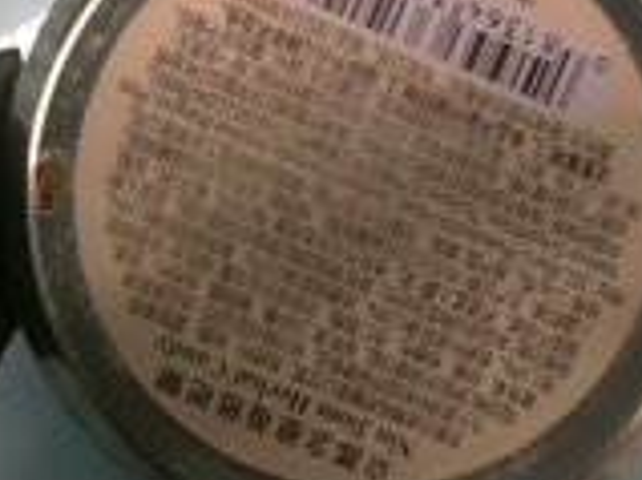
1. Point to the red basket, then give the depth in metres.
not in this picture
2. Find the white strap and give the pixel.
white strap not visible
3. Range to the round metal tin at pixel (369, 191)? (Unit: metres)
about 0.072m
